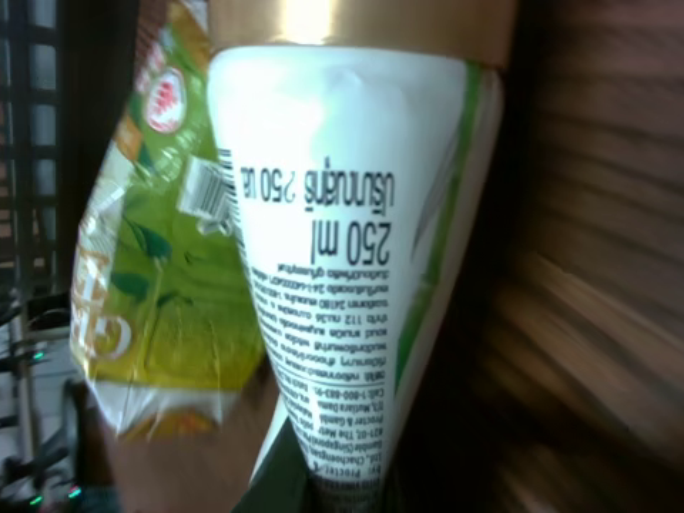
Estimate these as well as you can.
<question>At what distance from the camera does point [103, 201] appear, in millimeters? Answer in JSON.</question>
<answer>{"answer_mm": 126}</answer>
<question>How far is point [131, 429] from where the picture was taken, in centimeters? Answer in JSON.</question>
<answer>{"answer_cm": 15.1}</answer>
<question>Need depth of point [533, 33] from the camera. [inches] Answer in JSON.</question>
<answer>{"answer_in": 3.2}</answer>
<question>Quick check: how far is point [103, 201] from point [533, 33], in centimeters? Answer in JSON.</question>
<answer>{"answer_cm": 11.1}</answer>
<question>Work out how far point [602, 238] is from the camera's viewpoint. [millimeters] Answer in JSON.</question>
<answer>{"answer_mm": 75}</answer>
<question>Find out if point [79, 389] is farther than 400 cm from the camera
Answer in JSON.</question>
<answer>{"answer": false}</answer>
